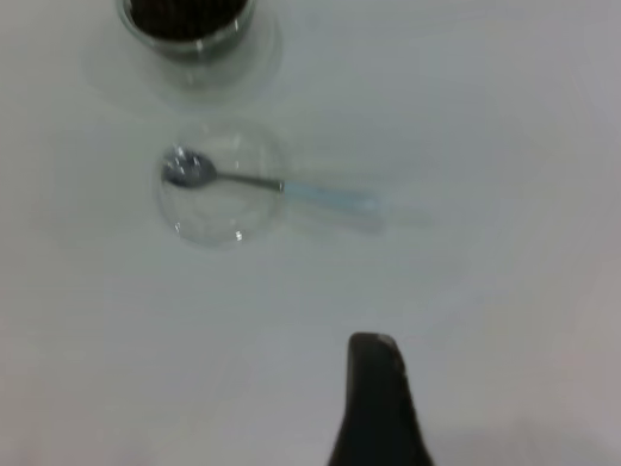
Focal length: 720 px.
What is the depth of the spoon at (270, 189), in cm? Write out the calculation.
Physical size ≈ 12.8 cm
Endpoints: (162, 162), (356, 211)
Size in the image = sqrt((356 - 162)^2 + (211 - 162)^2) = 200 px
Depth = focal length * physical size / size in the image = 720 * 12.8 / 200 = 46.1 cm
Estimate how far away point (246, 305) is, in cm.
42.5
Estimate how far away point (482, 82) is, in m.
0.46
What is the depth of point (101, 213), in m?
0.46
